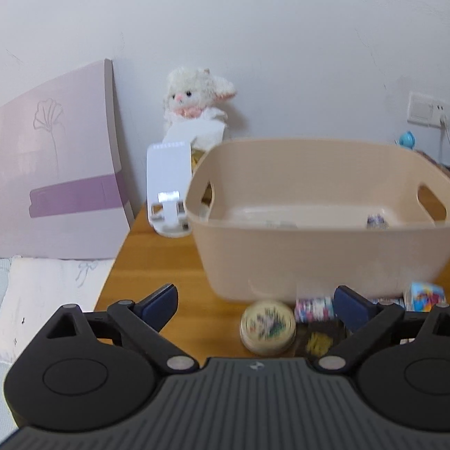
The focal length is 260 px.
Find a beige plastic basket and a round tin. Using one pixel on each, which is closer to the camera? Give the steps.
Beige plastic basket: pixel (329, 249), depth ~ 20.4 cm
Round tin: pixel (267, 326), depth ~ 23.3 cm
Comparison: 20.4 < 23.3
Answer: beige plastic basket
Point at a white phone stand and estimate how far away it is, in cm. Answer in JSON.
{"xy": [168, 186], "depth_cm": 34.6}
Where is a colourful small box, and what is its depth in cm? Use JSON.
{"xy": [426, 296], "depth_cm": 22.0}
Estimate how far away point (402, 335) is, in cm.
8.2
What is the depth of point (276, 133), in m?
0.645
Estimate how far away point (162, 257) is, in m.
0.342
